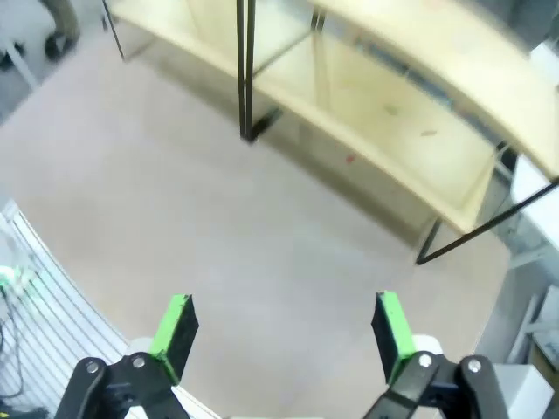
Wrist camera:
Say the depth of the shelves at (x=393, y=104). In millimeters, please. Digits only.
467

Say the depth of point (x=358, y=265). In millimeters, please. Digits only.
539

Say the depth of point (x=230, y=306). In millimeters, please. Digits only.
499

Say the depth of point (x=503, y=135). In millimeters, please. Digits only.
257

